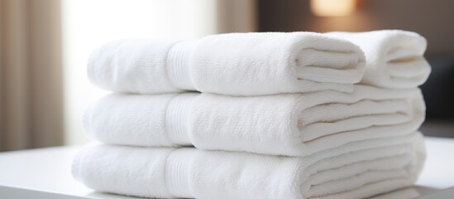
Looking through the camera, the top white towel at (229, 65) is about 1.24 m away.
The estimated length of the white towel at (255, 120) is 0.40 m.
